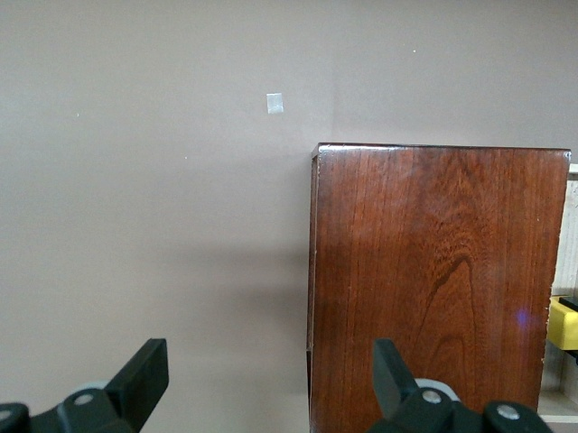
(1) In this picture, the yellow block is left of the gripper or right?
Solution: right
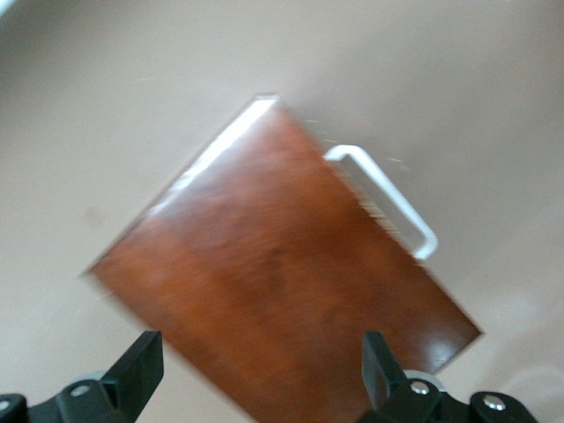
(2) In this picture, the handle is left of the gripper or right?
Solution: right
